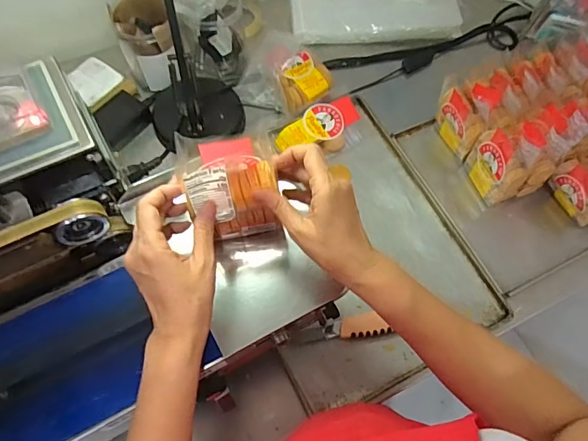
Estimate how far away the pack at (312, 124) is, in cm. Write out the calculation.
Endpoints: (275, 138), (360, 116)
Actual size ≈ 14.1 cm
Size in pixels = sqrt((360 - 275)^2 + (138 - 116)^2) = 88 px
Focal length ≈ 440 px
Depth = focal length * actual size / size in pixels = 440 * 14.1 / 88 = 70.5 cm
